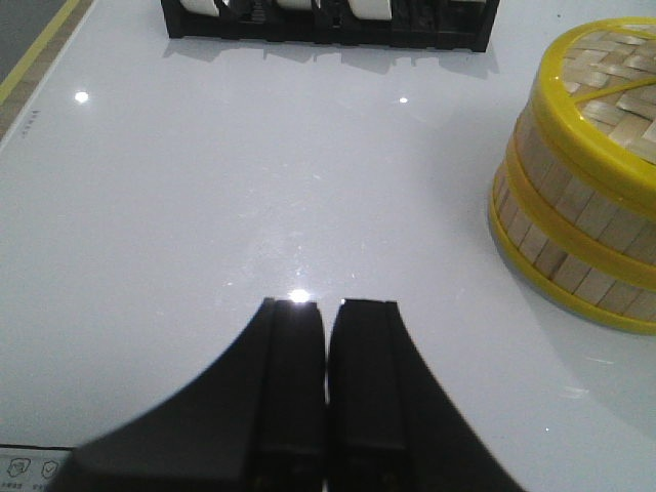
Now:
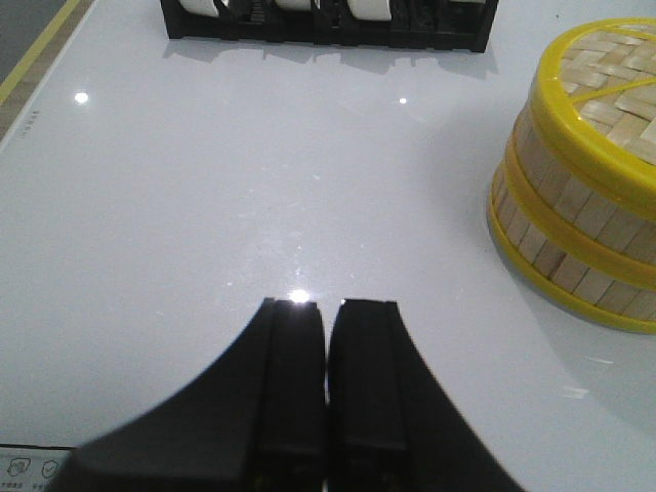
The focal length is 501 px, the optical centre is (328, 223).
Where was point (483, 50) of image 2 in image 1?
[484, 50]
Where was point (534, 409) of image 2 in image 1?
[535, 410]
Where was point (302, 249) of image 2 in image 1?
[303, 249]
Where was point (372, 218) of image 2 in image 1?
[373, 218]
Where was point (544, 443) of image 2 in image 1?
[545, 444]
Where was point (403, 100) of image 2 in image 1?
[404, 100]
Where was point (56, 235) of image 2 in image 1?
[56, 234]
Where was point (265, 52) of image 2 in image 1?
[266, 52]
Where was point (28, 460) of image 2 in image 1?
[28, 461]
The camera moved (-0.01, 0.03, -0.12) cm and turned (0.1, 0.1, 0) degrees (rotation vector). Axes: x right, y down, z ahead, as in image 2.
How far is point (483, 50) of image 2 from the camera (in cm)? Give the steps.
Same point in image 1: (484, 50)
Lens distortion: small
Corrected for the turn = (484, 50) rotated by (-0.1, -0.1, 0) degrees = (483, 51)
Parallax in y = 51 - 50 = 1 px, too small to triangulate
Depth by eye: about 63.3 cm
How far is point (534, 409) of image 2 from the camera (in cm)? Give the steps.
Same point in image 1: (535, 410)
Lens distortion: small
Corrected for the turn = (535, 410) rotated by (-0.1, -0.1, 0) degrees = (534, 411)
Parallax in y = 411 - 409 = 2 px, too small to triangulate
Depth by eye: about 35.0 cm
